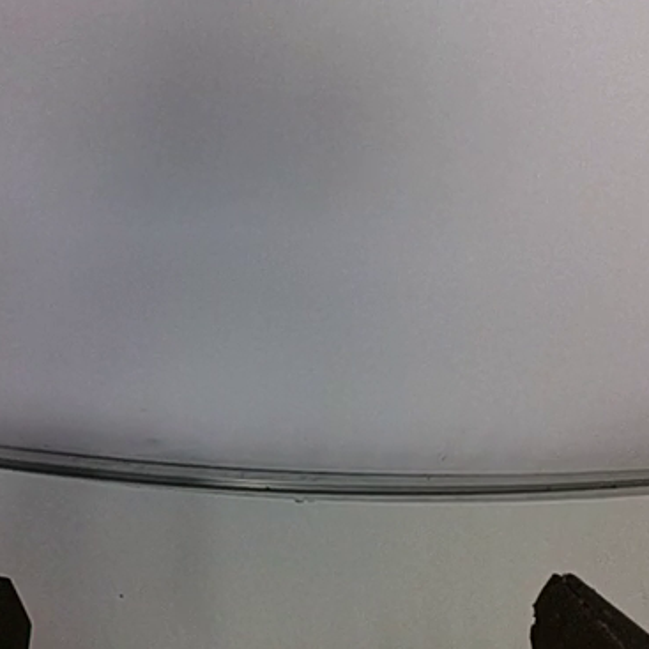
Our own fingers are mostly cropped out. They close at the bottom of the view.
does the tool need to go right to center on the metal strip at (x=183, y=474)
Answer: No
how far till the fingertips are even with the metal strip at (x=183, y=474)
No need to be exact. Say it as you would aloud.
Answer: Twenty-eight centimetres
